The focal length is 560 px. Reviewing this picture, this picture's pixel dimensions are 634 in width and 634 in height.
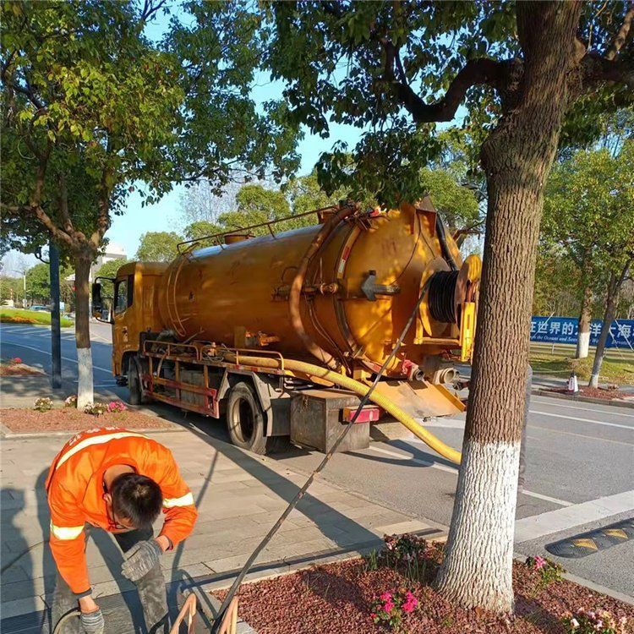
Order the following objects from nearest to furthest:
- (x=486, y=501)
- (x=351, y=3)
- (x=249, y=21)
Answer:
(x=486, y=501) → (x=351, y=3) → (x=249, y=21)

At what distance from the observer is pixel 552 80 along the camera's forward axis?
3168 mm

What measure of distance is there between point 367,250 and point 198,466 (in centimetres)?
339

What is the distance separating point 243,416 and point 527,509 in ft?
13.4

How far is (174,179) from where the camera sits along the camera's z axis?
33.1 feet

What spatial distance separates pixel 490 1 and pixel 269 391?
16.3 feet

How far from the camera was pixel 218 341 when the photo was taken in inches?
361

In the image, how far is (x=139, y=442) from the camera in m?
2.62

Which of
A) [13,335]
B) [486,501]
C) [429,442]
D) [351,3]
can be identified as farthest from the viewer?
[13,335]

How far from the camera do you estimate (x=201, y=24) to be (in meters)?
9.77

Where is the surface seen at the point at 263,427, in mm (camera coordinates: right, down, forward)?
(-716, 1472, 7422)

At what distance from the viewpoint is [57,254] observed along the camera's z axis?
1258cm

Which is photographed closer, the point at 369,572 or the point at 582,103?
the point at 369,572

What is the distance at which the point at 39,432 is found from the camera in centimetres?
812

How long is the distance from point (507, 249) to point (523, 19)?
1.38 metres

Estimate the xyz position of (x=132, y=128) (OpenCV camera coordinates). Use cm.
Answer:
(-246, -250, 739)

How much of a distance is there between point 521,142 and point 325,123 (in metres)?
2.09

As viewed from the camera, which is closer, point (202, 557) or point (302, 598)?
point (302, 598)

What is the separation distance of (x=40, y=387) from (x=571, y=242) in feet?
47.7

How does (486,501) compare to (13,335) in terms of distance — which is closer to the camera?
(486,501)

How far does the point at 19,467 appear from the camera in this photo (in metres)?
6.51

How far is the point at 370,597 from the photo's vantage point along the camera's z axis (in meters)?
3.42

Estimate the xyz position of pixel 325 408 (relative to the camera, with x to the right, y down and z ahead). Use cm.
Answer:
(9, 103, 625)
